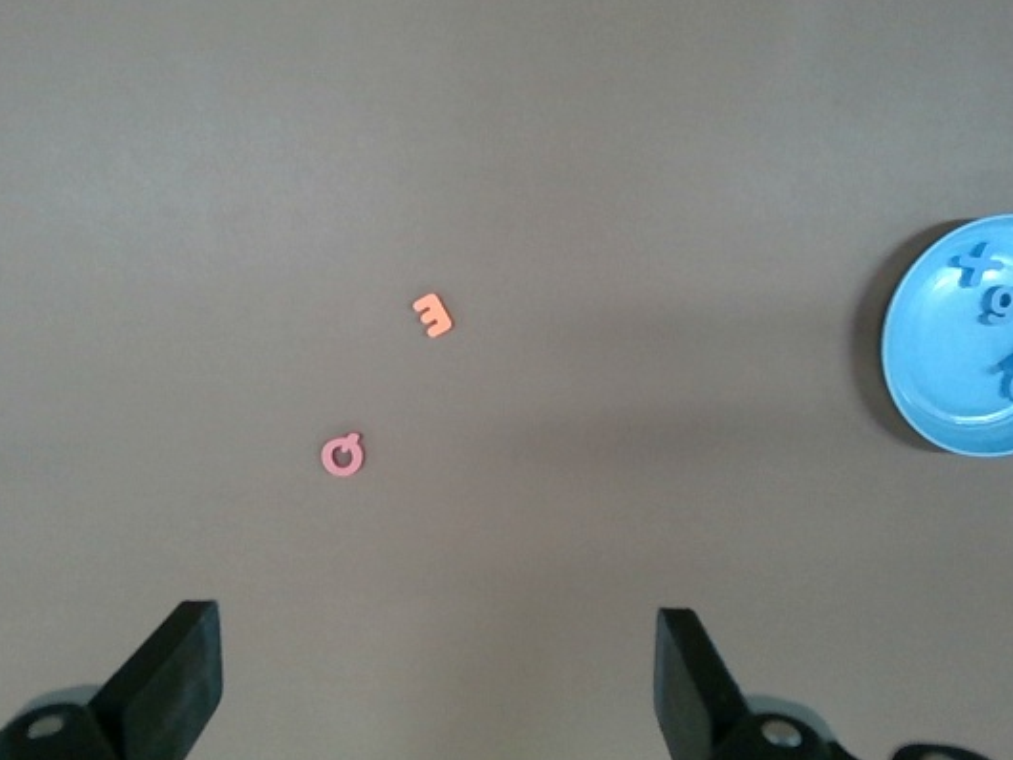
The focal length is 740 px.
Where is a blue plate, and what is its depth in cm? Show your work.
Position in the image: (933, 398)
Edges: (985, 218), (985, 457)
Span in pixels = 457 − 218 = 239 px
Real span ≈ 19.7 cm
Depth = focal length × real span / span in pixels = 740 × 19.7 / 239 = 61.0 cm
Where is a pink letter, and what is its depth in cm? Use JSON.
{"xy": [343, 453], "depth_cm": 60.6}
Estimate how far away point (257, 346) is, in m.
0.593
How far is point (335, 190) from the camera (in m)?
0.576
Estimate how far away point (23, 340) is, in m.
0.583
